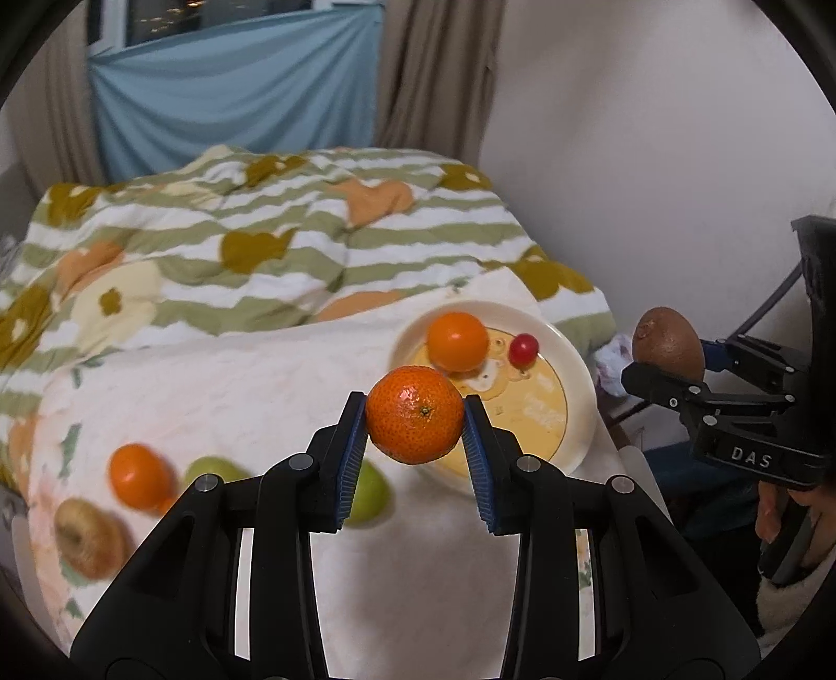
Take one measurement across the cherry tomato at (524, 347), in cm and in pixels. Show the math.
True span ≈ 3.6 cm
Edges: (514, 368), (531, 335)
Span in the image = sqrt((531 - 514)^2 + (368 - 335)^2) = 37 px
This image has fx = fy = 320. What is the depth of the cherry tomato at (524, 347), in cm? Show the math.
Depth = focal length * true span / span in the image = 320 * 3.6 / 37 = 31.1 cm
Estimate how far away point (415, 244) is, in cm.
74.8
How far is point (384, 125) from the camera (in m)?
1.180
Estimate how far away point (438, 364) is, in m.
0.282
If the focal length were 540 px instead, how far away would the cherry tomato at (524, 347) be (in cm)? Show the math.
Depth = focal length * true span / span in the image = 540 * 3.6 / 37 = 52.5 cm
